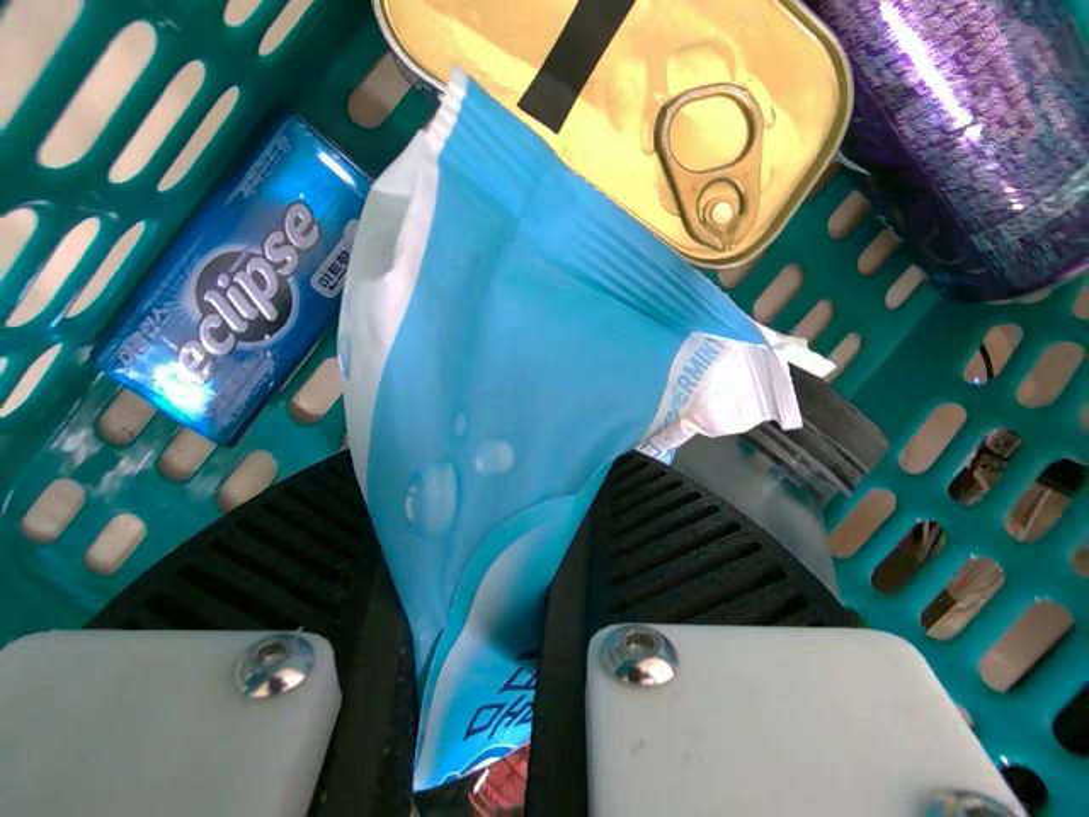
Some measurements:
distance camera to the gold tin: 6 inches
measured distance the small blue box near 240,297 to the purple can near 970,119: 7 inches
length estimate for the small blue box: 3 inches
